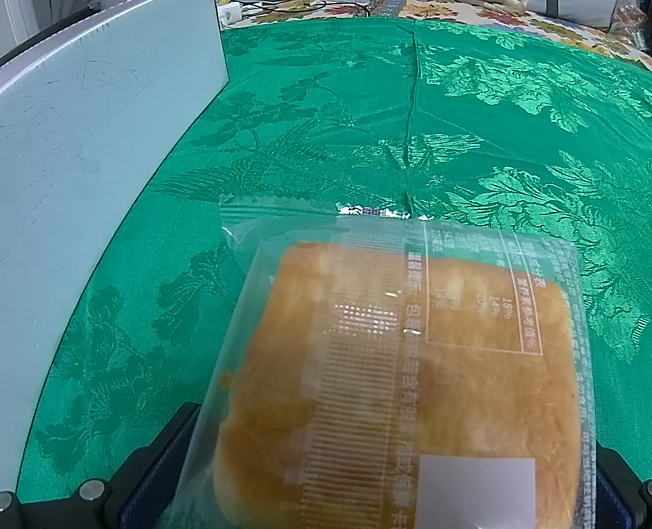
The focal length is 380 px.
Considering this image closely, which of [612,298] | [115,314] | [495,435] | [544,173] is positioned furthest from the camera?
[544,173]

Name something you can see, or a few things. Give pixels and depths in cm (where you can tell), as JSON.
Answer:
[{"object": "bagged bread", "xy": [399, 368], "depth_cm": 7.4}, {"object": "pale blue board", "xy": [10, 220]}]

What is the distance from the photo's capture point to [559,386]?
68mm

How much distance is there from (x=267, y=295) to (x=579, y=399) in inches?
3.05

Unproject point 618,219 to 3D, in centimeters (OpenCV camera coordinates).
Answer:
(15.0, -2.7, 15.4)

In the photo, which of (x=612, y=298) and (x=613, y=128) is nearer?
(x=612, y=298)

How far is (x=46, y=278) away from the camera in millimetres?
132

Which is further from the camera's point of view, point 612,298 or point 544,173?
point 544,173

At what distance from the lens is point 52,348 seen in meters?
0.134

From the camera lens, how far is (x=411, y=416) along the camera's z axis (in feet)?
0.221

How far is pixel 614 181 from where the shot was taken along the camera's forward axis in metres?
0.176

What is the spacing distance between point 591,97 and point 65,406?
416 mm

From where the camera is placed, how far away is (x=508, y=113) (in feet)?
0.746

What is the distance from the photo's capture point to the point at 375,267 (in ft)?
0.302

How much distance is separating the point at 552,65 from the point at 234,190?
0.343m

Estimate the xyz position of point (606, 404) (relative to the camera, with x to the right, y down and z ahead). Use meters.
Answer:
(0.095, 0.047, 0.097)

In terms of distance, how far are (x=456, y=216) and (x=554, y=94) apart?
0.199 m

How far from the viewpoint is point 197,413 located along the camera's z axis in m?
0.092
